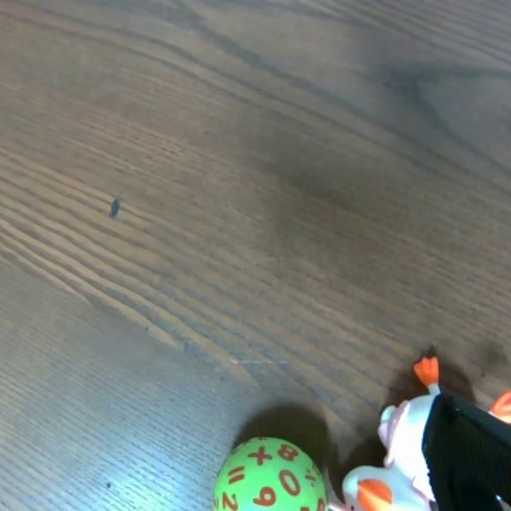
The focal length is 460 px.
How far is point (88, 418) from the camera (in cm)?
32.6
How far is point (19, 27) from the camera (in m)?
0.404
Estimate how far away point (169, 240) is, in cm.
34.6
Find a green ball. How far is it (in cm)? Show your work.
Pixel: (268, 477)
Opposite edges: (219, 474), (321, 474)
Span in the image = 321 − 219 = 102 px
Actual span ≈ 5.9 cm
Distance from the camera = focal length × actual span ÷ span in the image = 460 × 5.9 ÷ 102 = 26.6 cm
